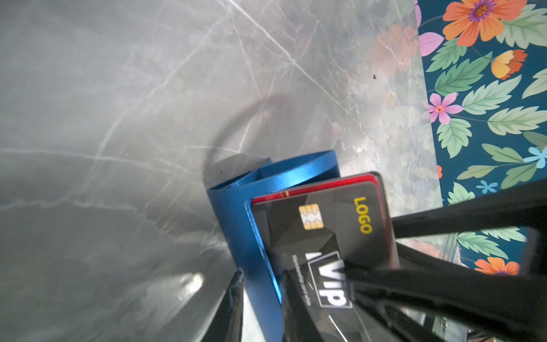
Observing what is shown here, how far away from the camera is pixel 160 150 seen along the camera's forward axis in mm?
81

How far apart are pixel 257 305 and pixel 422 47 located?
49.8cm

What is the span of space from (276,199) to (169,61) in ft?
0.240

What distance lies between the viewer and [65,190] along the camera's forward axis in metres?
0.064

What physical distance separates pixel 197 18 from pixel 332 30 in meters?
0.120

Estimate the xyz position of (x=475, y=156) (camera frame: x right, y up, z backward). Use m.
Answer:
(0.419, 0.027, -0.382)

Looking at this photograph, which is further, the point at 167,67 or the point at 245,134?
the point at 245,134

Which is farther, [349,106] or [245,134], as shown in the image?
[349,106]

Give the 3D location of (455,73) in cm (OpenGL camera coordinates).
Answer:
(35.4, 17.1, -35.7)

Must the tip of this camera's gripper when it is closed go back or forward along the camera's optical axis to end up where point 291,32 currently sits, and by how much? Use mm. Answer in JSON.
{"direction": "forward", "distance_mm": 36}

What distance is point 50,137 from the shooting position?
6.2 cm

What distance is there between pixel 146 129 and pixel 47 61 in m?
0.033

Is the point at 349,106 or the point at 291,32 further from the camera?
the point at 349,106

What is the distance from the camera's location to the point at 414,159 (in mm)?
278

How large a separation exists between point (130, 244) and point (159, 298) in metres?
0.025

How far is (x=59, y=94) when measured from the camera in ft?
0.208

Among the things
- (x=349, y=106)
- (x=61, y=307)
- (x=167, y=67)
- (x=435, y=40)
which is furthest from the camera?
(x=435, y=40)

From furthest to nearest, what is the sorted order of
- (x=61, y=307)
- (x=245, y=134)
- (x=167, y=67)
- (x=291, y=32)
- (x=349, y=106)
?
(x=349, y=106)
(x=291, y=32)
(x=245, y=134)
(x=167, y=67)
(x=61, y=307)

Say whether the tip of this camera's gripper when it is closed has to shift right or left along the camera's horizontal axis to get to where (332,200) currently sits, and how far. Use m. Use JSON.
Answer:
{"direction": "right", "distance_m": 0.025}

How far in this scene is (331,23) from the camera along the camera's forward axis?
0.527 feet

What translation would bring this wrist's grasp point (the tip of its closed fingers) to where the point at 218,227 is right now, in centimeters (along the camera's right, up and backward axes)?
(-2.4, 2.4, -0.1)

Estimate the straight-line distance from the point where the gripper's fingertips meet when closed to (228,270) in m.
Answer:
0.021

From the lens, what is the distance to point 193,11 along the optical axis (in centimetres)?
9.1

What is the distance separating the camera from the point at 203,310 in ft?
0.297

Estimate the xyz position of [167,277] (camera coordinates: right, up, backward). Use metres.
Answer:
(-0.042, -0.043, -0.082)

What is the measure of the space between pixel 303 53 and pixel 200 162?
0.106m

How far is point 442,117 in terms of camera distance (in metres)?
0.393
